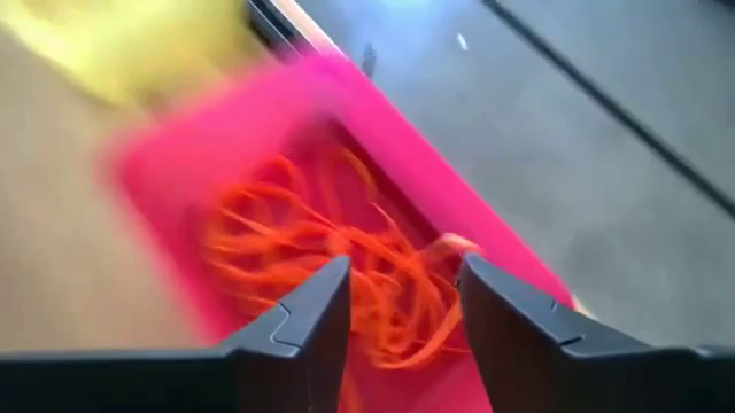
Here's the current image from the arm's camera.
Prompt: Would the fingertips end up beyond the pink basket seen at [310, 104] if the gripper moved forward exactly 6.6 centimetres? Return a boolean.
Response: false

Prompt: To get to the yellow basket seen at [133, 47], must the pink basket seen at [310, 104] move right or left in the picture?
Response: left

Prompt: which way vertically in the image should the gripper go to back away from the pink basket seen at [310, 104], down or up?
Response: down

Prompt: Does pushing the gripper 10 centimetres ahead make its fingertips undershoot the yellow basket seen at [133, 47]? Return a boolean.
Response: true

